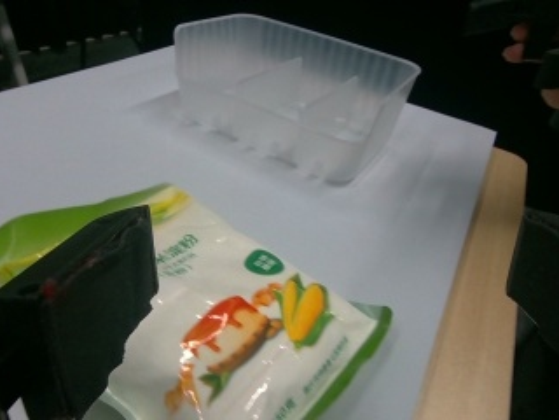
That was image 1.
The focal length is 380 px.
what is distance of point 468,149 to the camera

approximately 45.3 centimetres

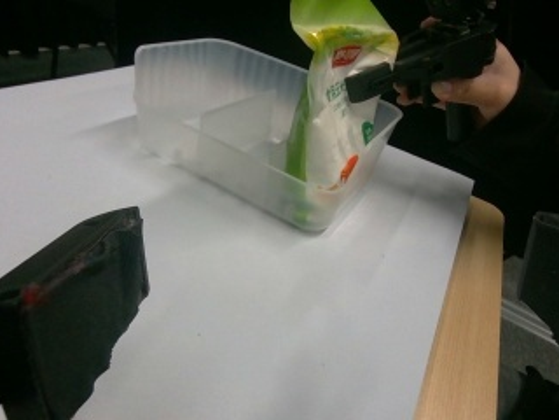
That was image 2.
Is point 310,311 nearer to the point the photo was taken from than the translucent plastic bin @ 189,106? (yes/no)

yes

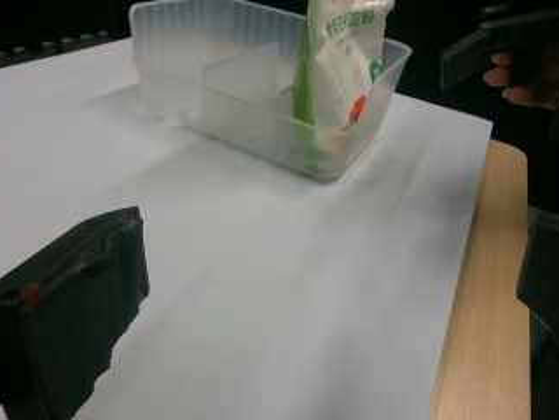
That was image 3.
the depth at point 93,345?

approximately 6.8 centimetres

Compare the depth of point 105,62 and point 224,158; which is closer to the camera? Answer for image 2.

point 224,158

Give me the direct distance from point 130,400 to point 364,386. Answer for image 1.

approximately 12.4 centimetres

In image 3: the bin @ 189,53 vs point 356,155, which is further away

the bin @ 189,53

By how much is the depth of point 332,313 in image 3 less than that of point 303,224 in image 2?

10.4 centimetres

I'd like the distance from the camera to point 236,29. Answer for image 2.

approximately 111.0 centimetres

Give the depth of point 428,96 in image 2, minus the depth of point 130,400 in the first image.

16.1 centimetres

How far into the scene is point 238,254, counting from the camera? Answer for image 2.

approximately 29.4 centimetres

